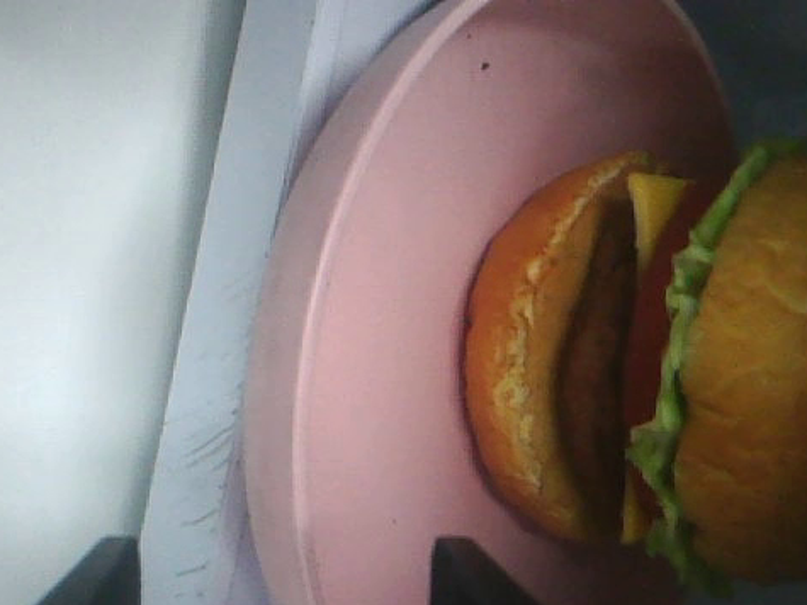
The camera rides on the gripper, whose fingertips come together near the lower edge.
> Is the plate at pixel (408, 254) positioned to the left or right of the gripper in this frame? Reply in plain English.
Looks like right.
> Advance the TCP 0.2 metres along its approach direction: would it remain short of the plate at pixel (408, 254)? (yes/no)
No
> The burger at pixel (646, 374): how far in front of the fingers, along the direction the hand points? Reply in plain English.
0.088 metres forward.
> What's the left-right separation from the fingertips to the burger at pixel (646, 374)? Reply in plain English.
About 0.087 metres right, I think.
